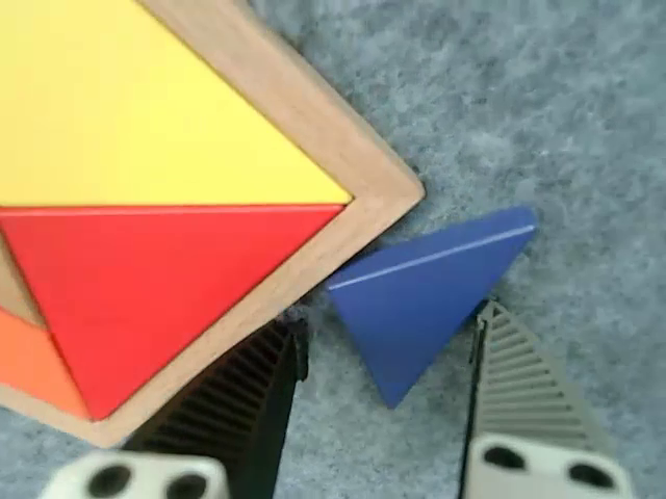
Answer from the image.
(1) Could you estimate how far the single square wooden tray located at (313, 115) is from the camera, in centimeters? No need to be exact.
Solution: 8cm
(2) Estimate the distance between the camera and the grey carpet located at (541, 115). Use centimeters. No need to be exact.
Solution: 9cm
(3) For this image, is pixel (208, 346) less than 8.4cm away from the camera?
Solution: No
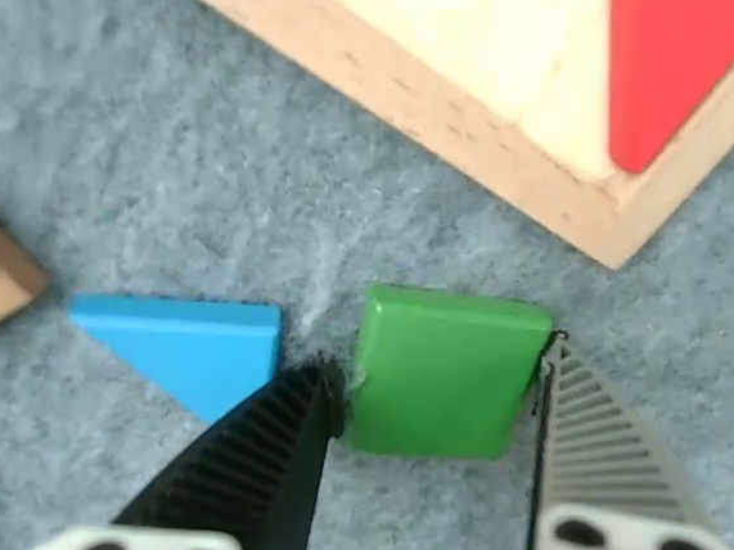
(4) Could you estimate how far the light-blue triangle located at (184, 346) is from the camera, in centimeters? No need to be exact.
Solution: 10cm
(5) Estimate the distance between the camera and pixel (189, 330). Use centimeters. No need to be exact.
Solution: 10cm
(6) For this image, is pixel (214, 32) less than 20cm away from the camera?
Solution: Yes
